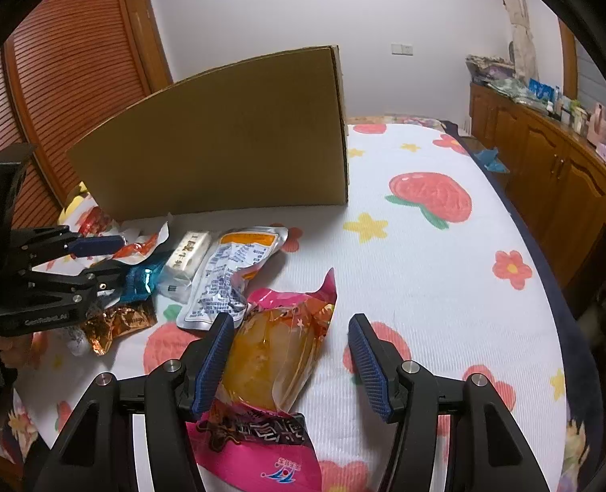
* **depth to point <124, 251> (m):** 0.17
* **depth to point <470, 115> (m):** 1.48
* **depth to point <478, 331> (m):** 0.10
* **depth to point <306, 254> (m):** 0.17
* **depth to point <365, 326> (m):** 0.10
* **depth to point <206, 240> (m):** 0.17
